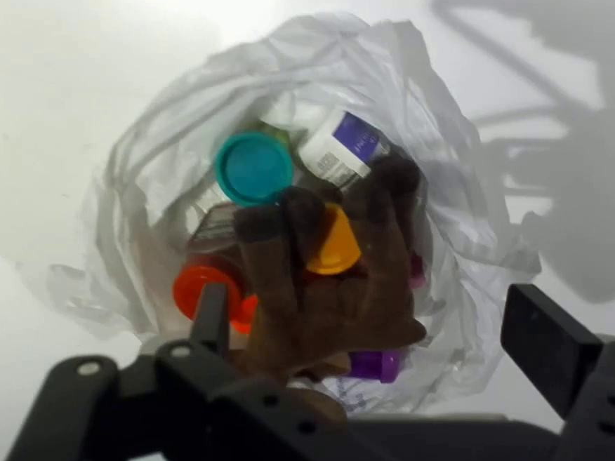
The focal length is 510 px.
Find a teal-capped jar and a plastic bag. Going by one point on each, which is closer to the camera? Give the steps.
Teal-capped jar: pixel (253, 168), depth ≈ 32.7 cm
Plastic bag: pixel (353, 67), depth ≈ 29.0 cm
Compare the depths: 29.0 < 32.7
Closer to the camera: plastic bag
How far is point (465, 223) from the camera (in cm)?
31.7
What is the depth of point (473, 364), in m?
0.355
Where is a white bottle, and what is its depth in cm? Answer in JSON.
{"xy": [336, 147], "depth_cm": 32.0}
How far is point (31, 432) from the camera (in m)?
0.090
